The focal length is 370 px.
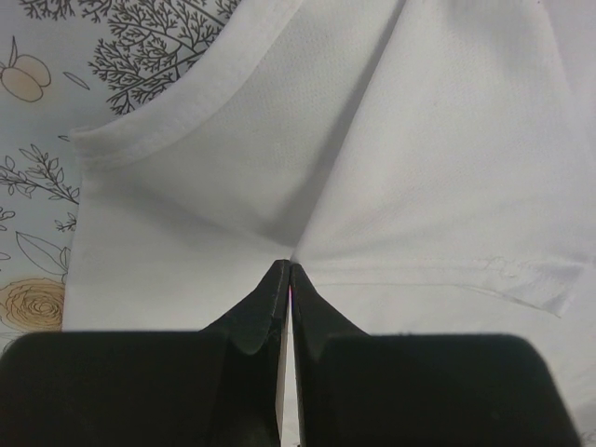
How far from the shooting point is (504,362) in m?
0.032

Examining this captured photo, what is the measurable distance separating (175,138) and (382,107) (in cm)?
7.7

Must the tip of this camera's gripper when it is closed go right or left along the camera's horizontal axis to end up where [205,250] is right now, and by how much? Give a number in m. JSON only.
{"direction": "left", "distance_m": 0.038}

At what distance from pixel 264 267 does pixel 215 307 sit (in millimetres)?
37

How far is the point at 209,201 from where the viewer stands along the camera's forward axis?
15.0 centimetres

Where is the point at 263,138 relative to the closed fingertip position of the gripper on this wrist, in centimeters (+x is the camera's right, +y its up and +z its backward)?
(-0.9, 5.1, 1.3)

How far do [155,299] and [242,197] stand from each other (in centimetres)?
7.3

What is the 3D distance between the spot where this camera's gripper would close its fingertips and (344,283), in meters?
0.060

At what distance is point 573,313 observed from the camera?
0.864ft

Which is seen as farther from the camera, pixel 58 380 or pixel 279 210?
pixel 279 210

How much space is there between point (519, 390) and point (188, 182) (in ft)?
0.427

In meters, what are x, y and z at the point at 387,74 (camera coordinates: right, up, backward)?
(0.035, 0.054, -0.129)

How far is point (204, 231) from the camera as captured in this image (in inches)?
6.36

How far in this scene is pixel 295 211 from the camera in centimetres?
16.1

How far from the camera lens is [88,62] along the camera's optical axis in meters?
0.110

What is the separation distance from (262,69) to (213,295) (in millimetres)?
117

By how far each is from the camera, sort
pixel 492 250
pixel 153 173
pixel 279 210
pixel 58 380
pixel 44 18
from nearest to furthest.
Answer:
1. pixel 58 380
2. pixel 44 18
3. pixel 153 173
4. pixel 279 210
5. pixel 492 250

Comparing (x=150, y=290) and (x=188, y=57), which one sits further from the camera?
(x=150, y=290)

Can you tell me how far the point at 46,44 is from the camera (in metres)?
0.105

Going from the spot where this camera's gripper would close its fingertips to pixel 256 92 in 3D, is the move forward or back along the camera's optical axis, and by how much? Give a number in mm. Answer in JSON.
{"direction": "back", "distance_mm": 24}

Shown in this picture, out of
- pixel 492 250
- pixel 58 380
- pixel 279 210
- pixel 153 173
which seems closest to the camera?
pixel 58 380

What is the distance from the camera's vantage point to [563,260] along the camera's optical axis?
8.76 inches

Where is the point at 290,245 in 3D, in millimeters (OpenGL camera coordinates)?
(0, -9, -176)

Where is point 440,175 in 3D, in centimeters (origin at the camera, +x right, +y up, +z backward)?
(6.7, 2.3, -16.4)

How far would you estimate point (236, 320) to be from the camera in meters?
0.085

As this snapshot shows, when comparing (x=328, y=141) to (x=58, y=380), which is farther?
(x=328, y=141)

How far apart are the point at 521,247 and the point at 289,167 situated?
6.04 inches
